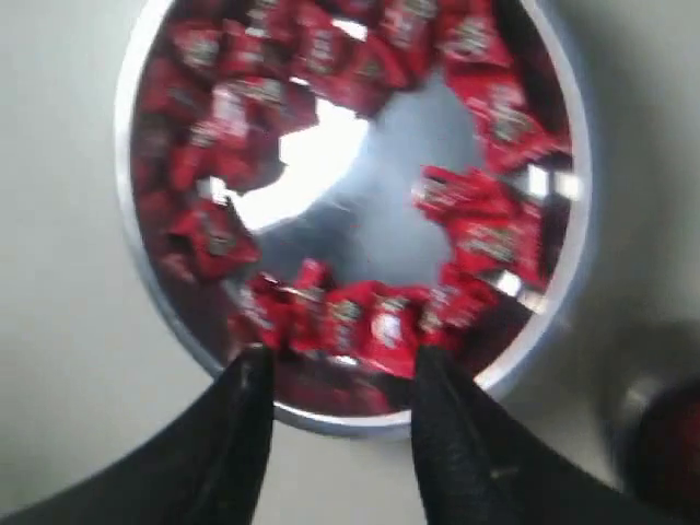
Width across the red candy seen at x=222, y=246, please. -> 3.4 cm
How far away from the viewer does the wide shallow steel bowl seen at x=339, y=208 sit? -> 27.6 cm
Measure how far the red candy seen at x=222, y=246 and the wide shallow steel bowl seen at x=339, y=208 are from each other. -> 6.7 cm
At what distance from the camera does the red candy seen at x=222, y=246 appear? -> 28.7 cm
